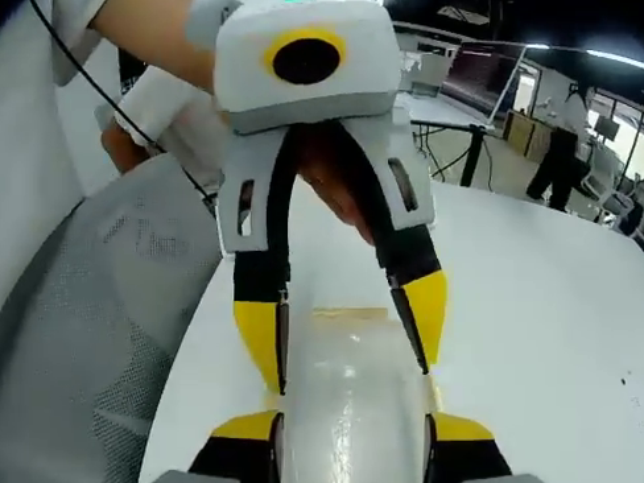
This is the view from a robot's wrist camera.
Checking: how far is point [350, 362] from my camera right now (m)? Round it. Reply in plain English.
Point [350, 362] lies at roughly 0.25 m from the camera.

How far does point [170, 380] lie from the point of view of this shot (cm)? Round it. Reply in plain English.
Point [170, 380] appears at a camera distance of 23 cm.

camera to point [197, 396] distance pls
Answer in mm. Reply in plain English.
The camera is separated from point [197, 396] by 216 mm.

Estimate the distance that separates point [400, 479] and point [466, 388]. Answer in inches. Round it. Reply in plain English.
Point [400, 479] and point [466, 388] sit about 4 in from each other.

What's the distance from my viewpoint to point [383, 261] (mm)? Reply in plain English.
Point [383, 261] appears at a camera distance of 129 mm.

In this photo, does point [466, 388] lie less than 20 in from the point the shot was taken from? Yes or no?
Yes

